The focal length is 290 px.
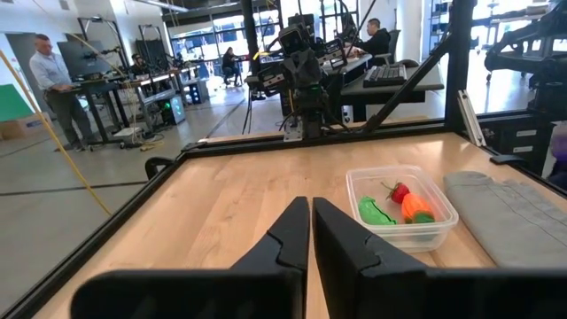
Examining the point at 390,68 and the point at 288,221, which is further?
the point at 390,68

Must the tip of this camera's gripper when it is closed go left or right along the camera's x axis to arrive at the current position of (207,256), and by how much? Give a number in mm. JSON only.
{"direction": "left", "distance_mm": 122}

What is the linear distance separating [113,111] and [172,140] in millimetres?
1375

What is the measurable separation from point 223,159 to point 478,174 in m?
0.572

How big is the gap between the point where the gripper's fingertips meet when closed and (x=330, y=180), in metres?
0.476

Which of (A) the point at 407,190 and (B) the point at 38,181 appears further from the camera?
(B) the point at 38,181

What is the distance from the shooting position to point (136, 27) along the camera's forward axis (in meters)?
4.721

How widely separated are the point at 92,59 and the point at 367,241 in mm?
4949

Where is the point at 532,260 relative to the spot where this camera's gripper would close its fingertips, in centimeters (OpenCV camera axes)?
(25.6, 8.7, 19.7)

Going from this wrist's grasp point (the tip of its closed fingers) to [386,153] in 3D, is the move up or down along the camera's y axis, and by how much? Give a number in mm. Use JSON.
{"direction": "up", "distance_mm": 39}

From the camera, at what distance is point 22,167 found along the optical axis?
3.849 meters

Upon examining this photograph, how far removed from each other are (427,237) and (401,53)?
472.4 cm

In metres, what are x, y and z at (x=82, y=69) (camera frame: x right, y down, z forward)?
(-2.776, -1.266, 3.879)

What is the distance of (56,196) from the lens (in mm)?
2807

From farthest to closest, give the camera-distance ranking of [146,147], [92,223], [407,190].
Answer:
[146,147], [92,223], [407,190]

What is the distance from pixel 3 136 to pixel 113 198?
170.36 inches

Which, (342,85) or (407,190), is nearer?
(407,190)

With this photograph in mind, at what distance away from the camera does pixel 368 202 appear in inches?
17.17

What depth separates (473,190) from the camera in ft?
1.450

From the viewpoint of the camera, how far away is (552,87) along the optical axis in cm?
69.6

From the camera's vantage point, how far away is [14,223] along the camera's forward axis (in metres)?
2.381

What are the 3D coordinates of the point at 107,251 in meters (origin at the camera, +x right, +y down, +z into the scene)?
(-0.282, 0.141, 0.449)

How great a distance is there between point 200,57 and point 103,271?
5.125 metres

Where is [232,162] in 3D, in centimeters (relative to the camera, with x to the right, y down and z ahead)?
(-13.7, 0.1, 73.9)

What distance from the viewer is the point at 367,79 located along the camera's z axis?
1.101 metres

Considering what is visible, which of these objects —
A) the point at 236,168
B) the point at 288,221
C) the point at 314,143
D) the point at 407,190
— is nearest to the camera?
the point at 288,221

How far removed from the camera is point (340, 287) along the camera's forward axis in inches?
2.83
